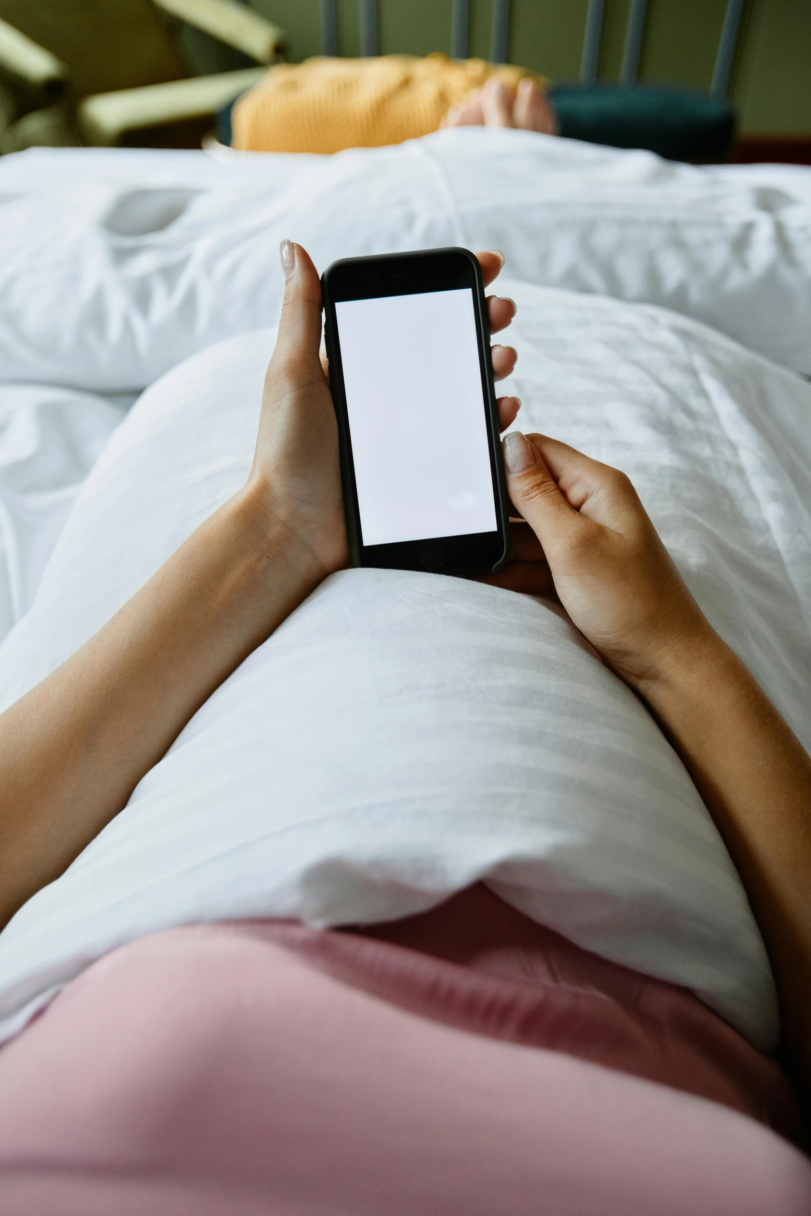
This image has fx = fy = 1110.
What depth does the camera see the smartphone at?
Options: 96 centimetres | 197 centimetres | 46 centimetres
46 centimetres
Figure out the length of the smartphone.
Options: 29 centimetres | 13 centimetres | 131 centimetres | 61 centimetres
13 centimetres
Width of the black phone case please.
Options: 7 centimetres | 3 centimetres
7 centimetres
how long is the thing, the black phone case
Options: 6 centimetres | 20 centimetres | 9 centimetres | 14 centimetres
14 centimetres
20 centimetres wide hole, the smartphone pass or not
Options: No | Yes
Yes
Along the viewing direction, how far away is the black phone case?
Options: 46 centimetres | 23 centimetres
46 centimetres
